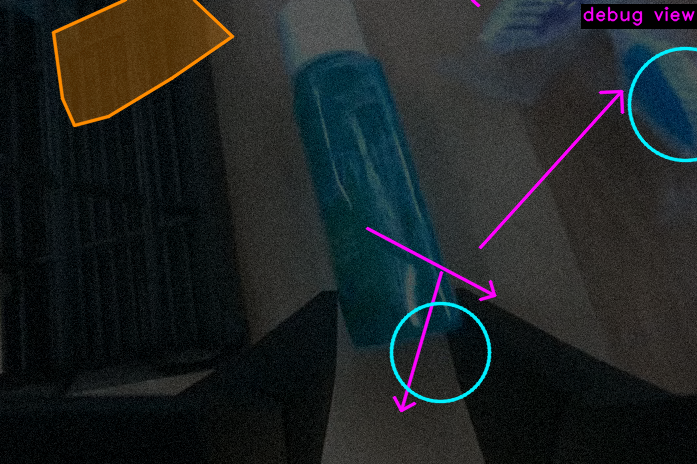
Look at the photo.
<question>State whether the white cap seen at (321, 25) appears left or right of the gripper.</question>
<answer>left</answer>
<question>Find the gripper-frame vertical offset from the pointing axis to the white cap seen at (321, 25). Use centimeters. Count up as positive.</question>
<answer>6.7</answer>
